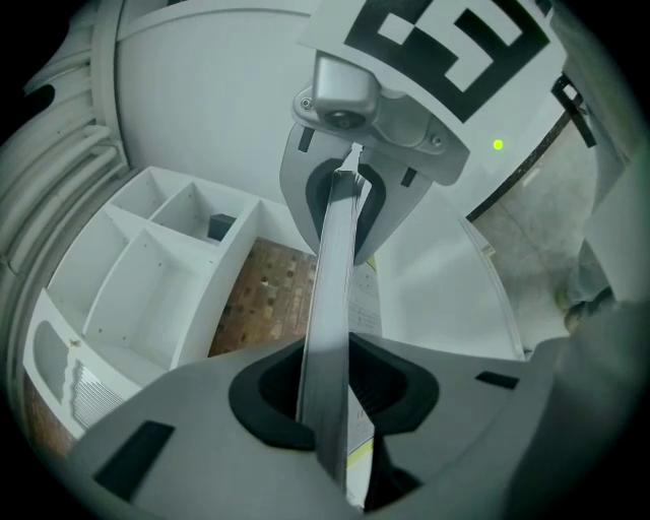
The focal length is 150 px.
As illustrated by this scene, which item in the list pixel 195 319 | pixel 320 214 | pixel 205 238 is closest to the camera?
pixel 320 214

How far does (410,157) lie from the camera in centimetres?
6.8

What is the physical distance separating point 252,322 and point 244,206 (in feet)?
1.592

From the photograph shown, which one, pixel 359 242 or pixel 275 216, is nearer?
pixel 359 242

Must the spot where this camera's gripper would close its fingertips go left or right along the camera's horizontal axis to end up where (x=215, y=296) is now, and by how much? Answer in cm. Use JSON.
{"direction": "left", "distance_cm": 34.3}

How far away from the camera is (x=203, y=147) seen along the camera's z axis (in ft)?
2.087

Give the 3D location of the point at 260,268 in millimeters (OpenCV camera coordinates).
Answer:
(-321, 52, 722)

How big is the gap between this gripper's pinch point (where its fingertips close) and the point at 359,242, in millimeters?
69

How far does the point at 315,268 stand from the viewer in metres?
0.849

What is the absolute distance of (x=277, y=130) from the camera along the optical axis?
60.2 centimetres

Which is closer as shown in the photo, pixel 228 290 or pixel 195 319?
pixel 195 319

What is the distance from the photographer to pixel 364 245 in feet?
0.389

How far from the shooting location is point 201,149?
2.117 ft

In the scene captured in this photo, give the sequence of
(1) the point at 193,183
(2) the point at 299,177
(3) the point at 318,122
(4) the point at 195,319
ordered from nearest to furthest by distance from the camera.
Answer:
(3) the point at 318,122, (2) the point at 299,177, (4) the point at 195,319, (1) the point at 193,183

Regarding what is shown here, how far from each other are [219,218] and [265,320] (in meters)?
0.447

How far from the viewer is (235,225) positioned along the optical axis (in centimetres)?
45.6

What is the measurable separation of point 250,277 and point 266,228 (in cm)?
24.7

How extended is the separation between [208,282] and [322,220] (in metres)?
0.379

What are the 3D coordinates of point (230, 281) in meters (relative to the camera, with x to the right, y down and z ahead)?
(-0.355, 0.088, 0.515)

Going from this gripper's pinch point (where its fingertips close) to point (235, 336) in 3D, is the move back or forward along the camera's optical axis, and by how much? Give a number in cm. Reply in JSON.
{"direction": "forward", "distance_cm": 41.1}

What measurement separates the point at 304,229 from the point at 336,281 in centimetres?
5.3

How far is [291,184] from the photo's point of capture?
99 millimetres

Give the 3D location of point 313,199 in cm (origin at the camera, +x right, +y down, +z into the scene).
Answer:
(-0.9, -4.2, 10.7)

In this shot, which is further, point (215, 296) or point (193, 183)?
point (193, 183)

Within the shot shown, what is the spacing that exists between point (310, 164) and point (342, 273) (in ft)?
0.243

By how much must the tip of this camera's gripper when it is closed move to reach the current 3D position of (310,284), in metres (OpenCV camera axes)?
(-0.089, 0.085, 0.675)

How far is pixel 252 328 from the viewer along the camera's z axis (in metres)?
0.566
